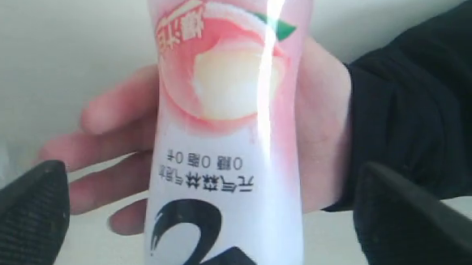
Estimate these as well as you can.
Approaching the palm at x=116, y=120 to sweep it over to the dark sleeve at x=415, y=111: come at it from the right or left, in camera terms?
Left
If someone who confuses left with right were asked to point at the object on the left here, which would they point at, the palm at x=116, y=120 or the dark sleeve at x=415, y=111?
The dark sleeve
